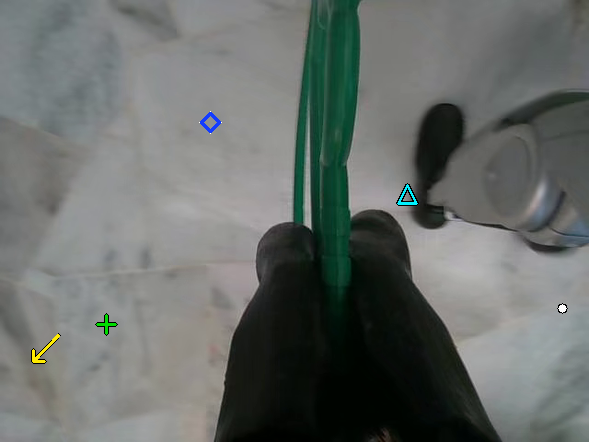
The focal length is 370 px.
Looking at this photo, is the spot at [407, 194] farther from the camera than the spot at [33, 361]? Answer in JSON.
{"answer": false}
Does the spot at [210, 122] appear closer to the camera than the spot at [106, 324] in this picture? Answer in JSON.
{"answer": true}
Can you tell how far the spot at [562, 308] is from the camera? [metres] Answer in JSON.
{"answer_m": 0.670}
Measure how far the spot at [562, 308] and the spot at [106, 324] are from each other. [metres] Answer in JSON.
{"answer_m": 0.886}
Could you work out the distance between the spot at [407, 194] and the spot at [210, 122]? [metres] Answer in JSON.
{"answer_m": 0.350}
